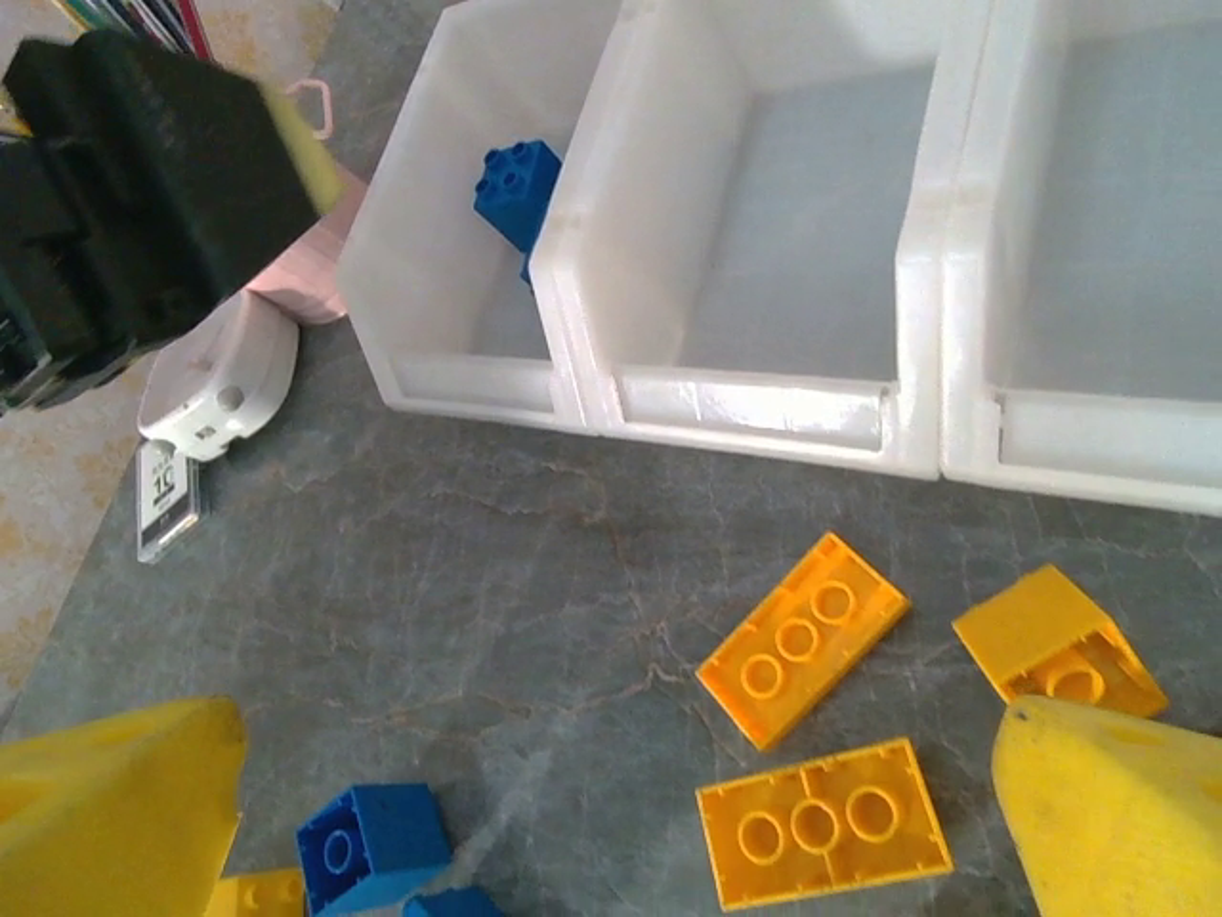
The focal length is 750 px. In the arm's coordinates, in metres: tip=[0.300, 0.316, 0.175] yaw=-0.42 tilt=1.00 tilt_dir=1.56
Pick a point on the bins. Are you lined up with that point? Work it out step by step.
Bins: pixel (745, 411)
Going straight down, the gripper lands at: (887, 764)
Gap right in the picture: about -0.024 m
Gap up in the picture: about 0.103 m
Picture right, in the arm's axes = (cos(yaw), sin(yaw)) = (cos(-0.42), sin(-0.42)) = (0.913, -0.408)
Picture up, in the arm's axes = (-sin(yaw), cos(yaw)) = (0.408, 0.913)
Move = gap right * picture right + gap up * picture up = -0.024 * (0.913, -0.408) + 0.103 * (0.408, 0.913) = (0.020, 0.104) m
Target = tip + move = (0.300, 0.316) + (0.020, 0.104) = (0.320, 0.420) m
Length of the move = sqrt(0.020^2 + 0.104^2) = 0.106 m
Lined up (within 0.02 m)? 0.106 >= 0.02, so no
